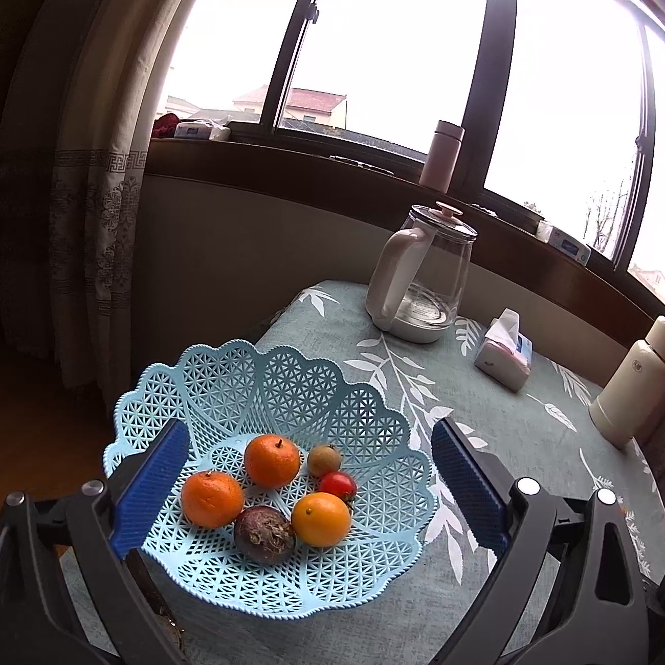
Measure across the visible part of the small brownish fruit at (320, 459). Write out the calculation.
True size ≈ 2.7 cm
Endpoints: (307, 466), (339, 452)
Apparent size = sqrt((339 - 307)^2 + (466 - 452)^2) = 35 px
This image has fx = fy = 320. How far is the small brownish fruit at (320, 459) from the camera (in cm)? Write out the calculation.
Depth = focal length * true size / apparent size = 320 * 2.7 / 35 = 24.7 cm
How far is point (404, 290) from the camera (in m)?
0.43
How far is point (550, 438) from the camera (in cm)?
32.8
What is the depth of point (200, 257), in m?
0.79
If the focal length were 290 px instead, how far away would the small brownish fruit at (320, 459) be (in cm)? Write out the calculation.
Depth = focal length * true size / apparent size = 290 * 2.7 / 35 = 22.4 cm
